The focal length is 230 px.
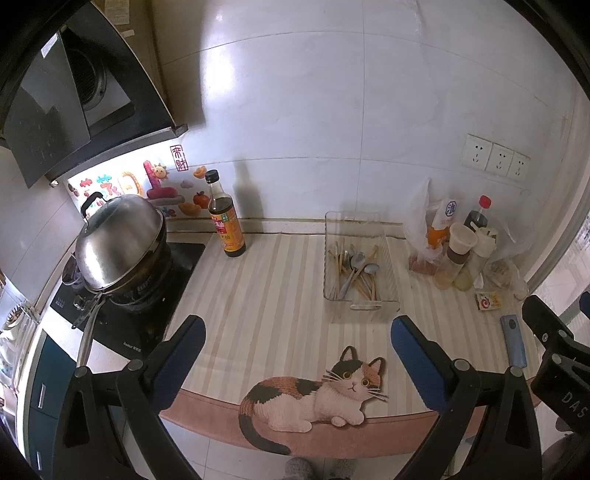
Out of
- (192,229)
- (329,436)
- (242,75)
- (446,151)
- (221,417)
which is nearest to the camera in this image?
(329,436)

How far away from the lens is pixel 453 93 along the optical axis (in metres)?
0.312

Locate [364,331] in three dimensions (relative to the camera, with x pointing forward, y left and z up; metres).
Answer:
(0.448, -0.143, -0.172)

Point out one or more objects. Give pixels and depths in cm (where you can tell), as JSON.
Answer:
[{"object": "blue phone", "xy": [513, 340]}, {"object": "soy sauce bottle", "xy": [225, 218], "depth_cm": 52.3}, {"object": "lidded wok", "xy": [118, 247], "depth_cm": 39.1}, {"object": "clear plastic tray", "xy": [391, 292]}]

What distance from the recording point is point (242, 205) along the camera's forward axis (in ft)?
2.072

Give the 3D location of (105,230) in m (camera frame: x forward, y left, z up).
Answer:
(0.374, 0.434, 0.044)

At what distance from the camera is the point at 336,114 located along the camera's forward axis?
0.415 metres

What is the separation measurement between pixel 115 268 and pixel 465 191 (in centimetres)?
89.9

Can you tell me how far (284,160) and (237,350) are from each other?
445 millimetres

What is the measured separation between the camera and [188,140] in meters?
0.483

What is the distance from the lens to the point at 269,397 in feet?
1.184

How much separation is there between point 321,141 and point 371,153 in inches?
4.71

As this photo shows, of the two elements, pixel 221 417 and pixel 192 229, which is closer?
pixel 221 417

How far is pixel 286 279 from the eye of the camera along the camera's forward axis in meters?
0.556

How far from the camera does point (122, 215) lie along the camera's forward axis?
0.409 m

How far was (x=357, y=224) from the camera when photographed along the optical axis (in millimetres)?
626

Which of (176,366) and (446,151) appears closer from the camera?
(176,366)

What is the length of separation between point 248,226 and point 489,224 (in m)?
0.699
